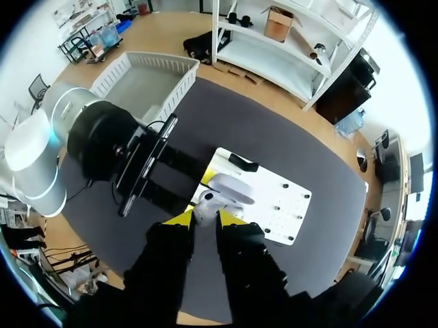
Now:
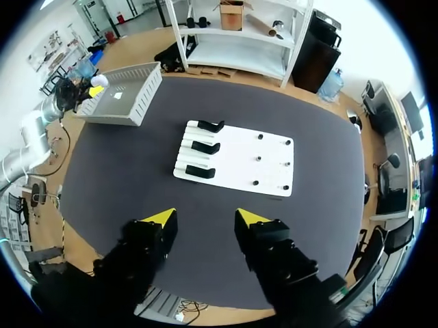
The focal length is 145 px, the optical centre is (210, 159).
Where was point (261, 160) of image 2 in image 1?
[279, 211]
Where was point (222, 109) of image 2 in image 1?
[256, 143]
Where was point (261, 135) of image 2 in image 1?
[286, 185]
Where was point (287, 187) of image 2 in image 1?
[292, 238]
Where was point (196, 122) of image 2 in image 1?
[227, 153]
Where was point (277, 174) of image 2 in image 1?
[287, 225]
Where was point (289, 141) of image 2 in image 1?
[308, 195]
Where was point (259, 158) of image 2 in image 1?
[278, 208]
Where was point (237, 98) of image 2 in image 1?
[273, 133]
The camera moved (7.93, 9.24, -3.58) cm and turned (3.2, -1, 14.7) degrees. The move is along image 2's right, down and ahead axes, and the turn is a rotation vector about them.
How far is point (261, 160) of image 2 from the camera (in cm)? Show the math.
Same point in image 1: (279, 211)
Lens distortion: too large to triangulate
Estimated depth ≈ 34.1 cm
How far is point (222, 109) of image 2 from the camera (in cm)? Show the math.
Same point in image 1: (256, 143)
Lens distortion: small
Corrected for the turn = (256, 143) rotated by (-3.2, 1, -14.7) degrees = (254, 140)
Parallax in x = 254 - 222 = 32 px
Pixels from centre = 254 - 210 = 44 px
Depth = (focal length * move right - pixels from centre * move ahead) / parallax = (145 * 7.93 - 44 * (-3.58)) / 32 = (1149.85 - (-157.52)) / 32 = 1307.37 / 32 = 40.9 cm
